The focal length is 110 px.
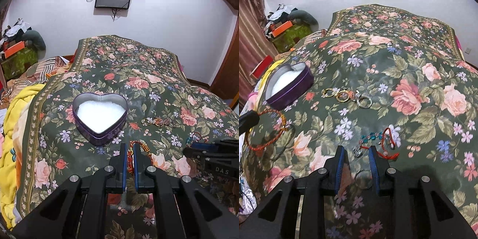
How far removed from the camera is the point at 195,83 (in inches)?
69.91

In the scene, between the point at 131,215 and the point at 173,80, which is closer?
the point at 131,215

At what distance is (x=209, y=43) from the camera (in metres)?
1.098

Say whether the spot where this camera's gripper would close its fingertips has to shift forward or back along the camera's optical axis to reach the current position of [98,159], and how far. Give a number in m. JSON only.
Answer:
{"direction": "forward", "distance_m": 0.025}

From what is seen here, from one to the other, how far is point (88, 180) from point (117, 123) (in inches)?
4.45

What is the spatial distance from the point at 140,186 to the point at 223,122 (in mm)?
282

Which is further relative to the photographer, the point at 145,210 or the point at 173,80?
the point at 173,80

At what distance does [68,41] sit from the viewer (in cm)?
112.4

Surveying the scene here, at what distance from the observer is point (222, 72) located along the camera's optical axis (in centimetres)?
125.8

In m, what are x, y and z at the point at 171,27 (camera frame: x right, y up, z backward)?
(0.670, 1.265, -1.028)

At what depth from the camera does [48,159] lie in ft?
0.516

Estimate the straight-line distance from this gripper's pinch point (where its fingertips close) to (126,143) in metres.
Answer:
0.058

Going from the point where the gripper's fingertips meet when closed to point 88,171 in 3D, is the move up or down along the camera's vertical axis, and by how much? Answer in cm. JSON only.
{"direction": "down", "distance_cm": 3.7}

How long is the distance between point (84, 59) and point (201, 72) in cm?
212.6

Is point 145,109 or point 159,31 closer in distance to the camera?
point 145,109

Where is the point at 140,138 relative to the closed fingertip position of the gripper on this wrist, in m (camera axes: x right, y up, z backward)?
(0.025, 0.000, -0.067)

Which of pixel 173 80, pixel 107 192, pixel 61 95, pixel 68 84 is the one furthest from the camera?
pixel 173 80

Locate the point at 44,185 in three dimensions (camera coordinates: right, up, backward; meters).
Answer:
(-0.128, -0.108, -0.133)

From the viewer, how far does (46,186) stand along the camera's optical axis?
131 millimetres

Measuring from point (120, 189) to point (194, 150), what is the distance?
14.9 cm

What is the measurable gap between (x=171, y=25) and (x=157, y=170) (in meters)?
1.739

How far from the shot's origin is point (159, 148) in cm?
18.7

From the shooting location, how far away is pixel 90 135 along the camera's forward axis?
16.3cm

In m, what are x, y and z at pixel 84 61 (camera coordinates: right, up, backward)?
(-0.176, 0.280, -0.481)

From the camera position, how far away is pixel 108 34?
1.137 meters

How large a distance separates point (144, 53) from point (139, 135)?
25.39 inches

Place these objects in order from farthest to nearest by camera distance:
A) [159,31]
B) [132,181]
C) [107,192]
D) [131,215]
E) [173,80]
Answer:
1. [159,31]
2. [173,80]
3. [132,181]
4. [131,215]
5. [107,192]
